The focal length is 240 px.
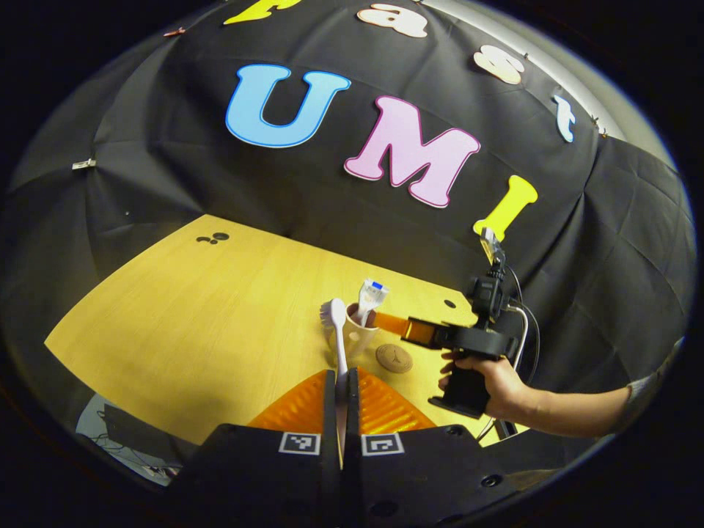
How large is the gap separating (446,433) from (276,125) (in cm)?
71.8

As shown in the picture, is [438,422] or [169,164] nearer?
[438,422]

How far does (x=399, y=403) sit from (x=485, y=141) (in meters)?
0.788

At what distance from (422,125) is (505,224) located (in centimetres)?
48.6

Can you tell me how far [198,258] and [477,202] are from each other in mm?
851

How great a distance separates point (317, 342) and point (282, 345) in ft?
0.243

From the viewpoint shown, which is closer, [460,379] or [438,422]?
[460,379]

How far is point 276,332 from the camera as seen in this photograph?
422mm

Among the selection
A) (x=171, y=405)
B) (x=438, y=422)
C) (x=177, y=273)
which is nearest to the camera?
(x=171, y=405)

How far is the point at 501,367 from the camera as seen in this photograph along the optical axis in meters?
0.197

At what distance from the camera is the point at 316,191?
665 millimetres

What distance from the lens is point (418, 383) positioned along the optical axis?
425mm

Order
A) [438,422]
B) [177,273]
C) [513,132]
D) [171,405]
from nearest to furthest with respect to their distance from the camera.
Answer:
1. [171,405]
2. [438,422]
3. [177,273]
4. [513,132]

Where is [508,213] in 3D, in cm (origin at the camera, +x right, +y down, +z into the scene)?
(55.6, -20.8, 68.2)

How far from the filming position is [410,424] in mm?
74

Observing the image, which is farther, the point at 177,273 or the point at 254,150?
the point at 254,150

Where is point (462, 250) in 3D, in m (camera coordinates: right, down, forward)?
(0.401, -0.057, 0.785)

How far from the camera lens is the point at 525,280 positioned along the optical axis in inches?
33.10

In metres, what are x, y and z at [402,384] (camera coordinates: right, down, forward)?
(0.104, 0.275, 0.409)

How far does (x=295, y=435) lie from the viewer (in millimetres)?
61

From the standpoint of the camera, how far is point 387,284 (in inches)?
30.43

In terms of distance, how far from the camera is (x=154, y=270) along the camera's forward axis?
402mm

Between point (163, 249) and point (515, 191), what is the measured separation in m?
1.108
